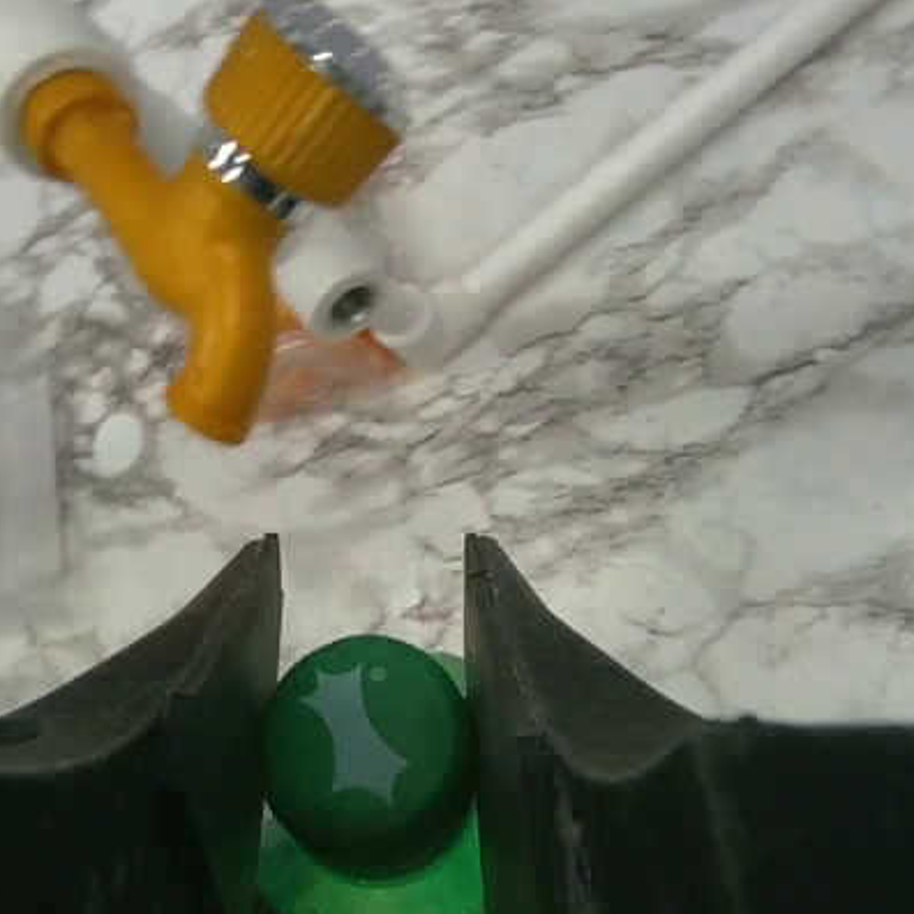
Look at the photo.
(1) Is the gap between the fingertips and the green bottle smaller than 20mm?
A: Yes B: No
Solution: B: No
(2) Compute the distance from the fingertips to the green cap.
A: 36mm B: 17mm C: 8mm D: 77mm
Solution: A: 36mm
